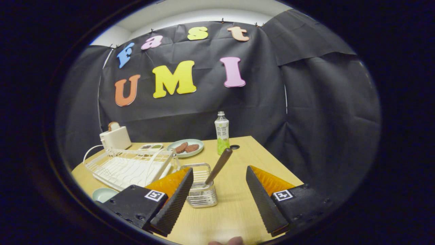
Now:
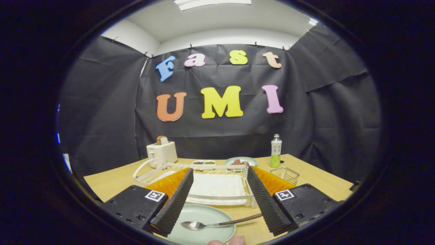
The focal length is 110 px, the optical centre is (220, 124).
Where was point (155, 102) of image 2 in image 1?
[114, 89]
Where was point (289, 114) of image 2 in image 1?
[254, 89]
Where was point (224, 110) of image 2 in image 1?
[176, 86]
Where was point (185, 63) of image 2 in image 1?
[142, 46]
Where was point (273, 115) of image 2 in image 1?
[232, 90]
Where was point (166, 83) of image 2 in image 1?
[123, 69]
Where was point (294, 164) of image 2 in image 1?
[249, 150]
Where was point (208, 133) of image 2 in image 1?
[158, 114]
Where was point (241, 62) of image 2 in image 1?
[200, 37]
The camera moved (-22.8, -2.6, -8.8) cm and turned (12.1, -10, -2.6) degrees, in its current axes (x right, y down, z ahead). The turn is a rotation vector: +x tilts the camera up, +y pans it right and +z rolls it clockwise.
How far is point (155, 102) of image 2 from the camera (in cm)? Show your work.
Match in image 1: (114, 89)
Lens distortion: too large to triangulate
Depth by eye ≈ 91.2 cm
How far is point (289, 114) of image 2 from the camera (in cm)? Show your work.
Match in image 1: (254, 89)
Lens distortion: too large to triangulate
Depth by eye ≈ 87.6 cm
